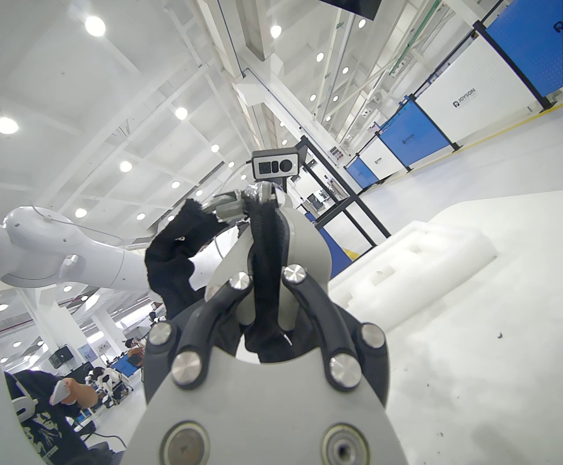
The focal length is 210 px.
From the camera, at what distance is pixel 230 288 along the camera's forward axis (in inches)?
3.34

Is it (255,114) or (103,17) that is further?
(255,114)

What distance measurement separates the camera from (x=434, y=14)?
12.985 feet

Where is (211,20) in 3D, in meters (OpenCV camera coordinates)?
(-1.009, -3.339, 3.236)

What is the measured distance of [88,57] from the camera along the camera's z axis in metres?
3.000

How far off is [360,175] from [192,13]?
4434 mm

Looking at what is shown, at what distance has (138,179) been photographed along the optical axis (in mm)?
5281

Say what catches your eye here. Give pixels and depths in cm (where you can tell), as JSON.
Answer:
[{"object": "black cloth", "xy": [173, 260]}, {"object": "white foam tray", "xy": [409, 269], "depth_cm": 33.7}]

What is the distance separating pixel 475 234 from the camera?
28.1cm

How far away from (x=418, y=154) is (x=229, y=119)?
14.971 ft

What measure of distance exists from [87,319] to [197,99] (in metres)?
6.323

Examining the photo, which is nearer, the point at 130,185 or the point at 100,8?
the point at 100,8

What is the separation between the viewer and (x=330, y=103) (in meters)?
5.965

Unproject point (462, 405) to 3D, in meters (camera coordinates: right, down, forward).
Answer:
(0.171, 0.162, 0.167)

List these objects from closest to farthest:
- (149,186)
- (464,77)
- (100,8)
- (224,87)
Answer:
(464,77) < (100,8) < (224,87) < (149,186)

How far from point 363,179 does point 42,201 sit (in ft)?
22.605

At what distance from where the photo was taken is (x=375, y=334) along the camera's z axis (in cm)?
7.0

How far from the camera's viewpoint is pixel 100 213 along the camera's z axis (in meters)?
5.248
